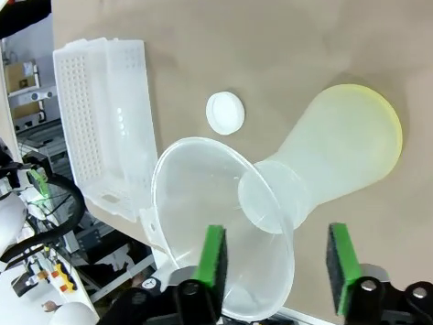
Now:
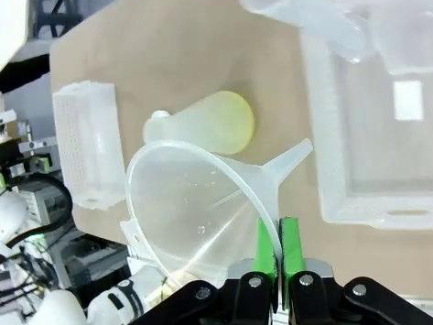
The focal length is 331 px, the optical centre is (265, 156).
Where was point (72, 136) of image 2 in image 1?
[81, 108]
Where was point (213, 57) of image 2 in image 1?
[334, 20]
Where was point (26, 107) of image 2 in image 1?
[32, 46]
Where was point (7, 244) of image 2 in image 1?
[2, 258]
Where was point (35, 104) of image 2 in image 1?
[42, 44]
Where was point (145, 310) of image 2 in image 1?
hidden
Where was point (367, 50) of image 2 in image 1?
out of view
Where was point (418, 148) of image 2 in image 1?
out of view
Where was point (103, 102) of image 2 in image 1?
[128, 68]
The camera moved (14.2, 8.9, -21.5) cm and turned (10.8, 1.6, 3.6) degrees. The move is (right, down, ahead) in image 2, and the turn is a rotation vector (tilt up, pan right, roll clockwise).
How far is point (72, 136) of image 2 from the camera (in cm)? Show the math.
Match in image 1: (81, 108)
Lens distortion: too large to triangulate
Estimated depth: about 77.5 cm
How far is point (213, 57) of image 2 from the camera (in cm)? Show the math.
Match in image 1: (334, 20)
Lens distortion: too large to triangulate
Estimated depth: about 54.5 cm
